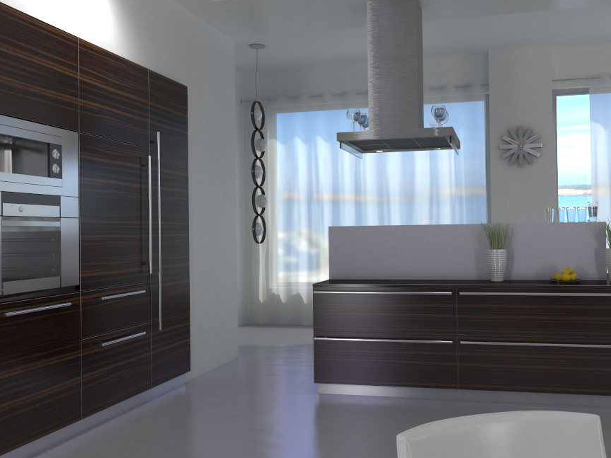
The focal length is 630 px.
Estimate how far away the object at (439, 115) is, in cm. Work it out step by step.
Edge pixels: (439, 105), (439, 126)
Actual size ≈ 18.3 cm
Apparent size = 126 − 105 = 21 px
Distance = focal length × actual size / apparent size = 630 × 18.3 / 21 = 549.0 cm
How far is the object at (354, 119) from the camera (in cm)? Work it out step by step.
Edge pixels: (354, 108), (352, 130)
Actual size ≈ 19.3 cm
Apparent size = √((354 − 352)² + (130 − 108)²) = 22 px
Distance = focal length × actual size / apparent size = 630 × 19.3 / 22 = 552.7 cm
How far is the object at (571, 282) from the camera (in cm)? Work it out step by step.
Edge pixels: (549, 281), (582, 281)
Actual size ≈ 24.0 cm
Apparent size = 582 − 549 = 33 px
Distance = focal length × actual size / apparent size = 630 × 24.0 / 33 = 458.2 cm
